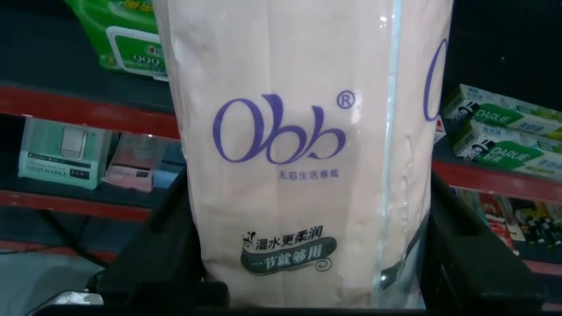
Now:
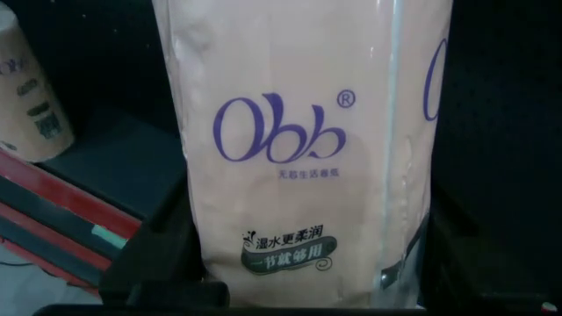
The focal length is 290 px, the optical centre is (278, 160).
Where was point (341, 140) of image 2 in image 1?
moved
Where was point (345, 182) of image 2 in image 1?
moved
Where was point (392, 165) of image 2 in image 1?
moved
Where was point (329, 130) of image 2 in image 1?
moved
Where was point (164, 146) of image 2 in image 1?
[59, 27]
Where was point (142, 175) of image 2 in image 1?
[42, 54]
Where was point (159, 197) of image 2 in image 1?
[67, 69]
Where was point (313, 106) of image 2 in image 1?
moved
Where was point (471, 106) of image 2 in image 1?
out of view
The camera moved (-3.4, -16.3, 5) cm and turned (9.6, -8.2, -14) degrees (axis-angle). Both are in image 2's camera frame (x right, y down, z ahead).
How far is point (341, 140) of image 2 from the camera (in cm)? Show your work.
In image 1: it moved, so can't triangulate
Depth ≈ 7.0 cm
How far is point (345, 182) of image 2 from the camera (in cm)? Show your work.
In image 1: it moved, so can't triangulate
Depth ≈ 7.4 cm
